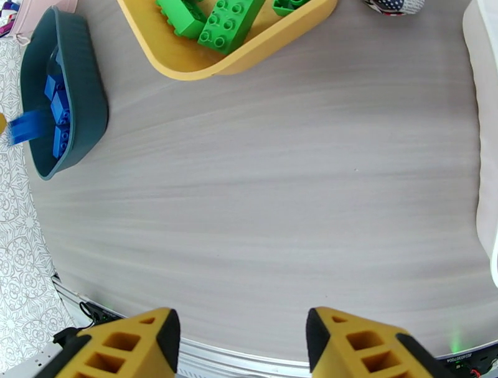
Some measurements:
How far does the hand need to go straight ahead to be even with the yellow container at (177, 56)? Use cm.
15.5 cm or so.
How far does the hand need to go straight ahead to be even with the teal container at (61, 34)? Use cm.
21.0 cm or so.
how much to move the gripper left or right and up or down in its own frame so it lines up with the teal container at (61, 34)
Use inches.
The gripper should go 8.9 in left and 6.3 in up.
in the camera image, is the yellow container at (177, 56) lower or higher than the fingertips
The yellow container at (177, 56) is higher in the camera image.
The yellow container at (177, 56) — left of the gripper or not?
Yes
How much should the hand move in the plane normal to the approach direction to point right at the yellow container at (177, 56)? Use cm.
Move 5.8 cm left and 9.6 cm up.
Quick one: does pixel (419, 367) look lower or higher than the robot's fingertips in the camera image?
In the camera image, pixel (419, 367) appears lower than the robot's fingertips.
